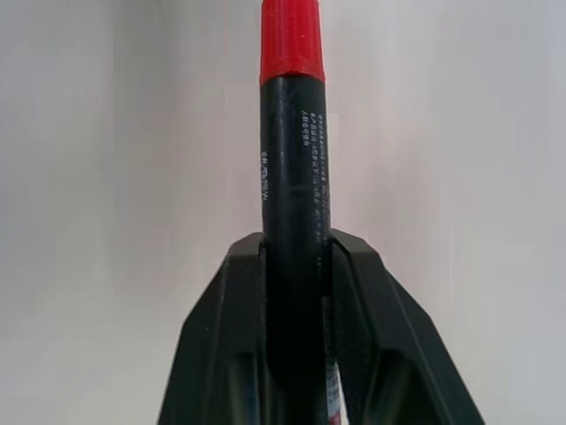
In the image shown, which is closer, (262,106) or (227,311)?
(227,311)

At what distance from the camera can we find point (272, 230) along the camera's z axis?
0.271 feet

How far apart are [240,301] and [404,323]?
29 millimetres

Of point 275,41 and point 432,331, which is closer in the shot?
point 432,331

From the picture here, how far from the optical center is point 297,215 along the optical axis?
0.08m

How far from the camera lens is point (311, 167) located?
8.3cm

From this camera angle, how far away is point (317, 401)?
7.7 cm

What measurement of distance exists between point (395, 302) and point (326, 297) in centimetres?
2.0

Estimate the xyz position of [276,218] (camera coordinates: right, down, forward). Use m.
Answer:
(0.000, 0.001, 0.082)

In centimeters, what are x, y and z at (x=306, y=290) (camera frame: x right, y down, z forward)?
(0.6, 1.8, 7.9)

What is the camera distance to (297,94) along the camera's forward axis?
0.275 ft

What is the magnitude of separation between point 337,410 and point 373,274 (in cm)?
3.6

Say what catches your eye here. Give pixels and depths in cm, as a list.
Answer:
- marker (292, 169): 8.2 cm

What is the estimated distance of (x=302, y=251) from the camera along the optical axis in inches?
3.17

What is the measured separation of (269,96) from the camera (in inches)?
3.39

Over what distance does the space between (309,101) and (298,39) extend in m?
0.02

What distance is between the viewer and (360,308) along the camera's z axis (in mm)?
63
